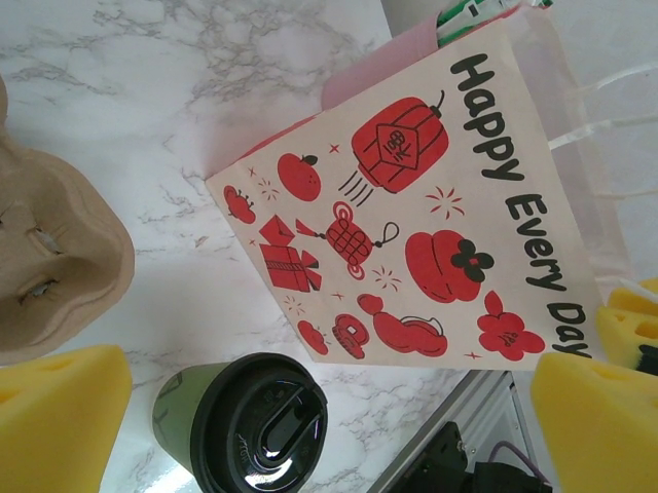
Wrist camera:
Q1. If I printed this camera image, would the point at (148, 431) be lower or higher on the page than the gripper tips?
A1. lower

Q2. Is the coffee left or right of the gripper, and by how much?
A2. left 4.5 cm

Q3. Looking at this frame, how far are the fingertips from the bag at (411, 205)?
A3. 17.0 cm

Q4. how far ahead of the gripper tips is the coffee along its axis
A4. 7.1 cm

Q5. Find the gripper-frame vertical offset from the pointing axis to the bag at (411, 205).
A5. down 2.9 cm

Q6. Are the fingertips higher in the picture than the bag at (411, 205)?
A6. no

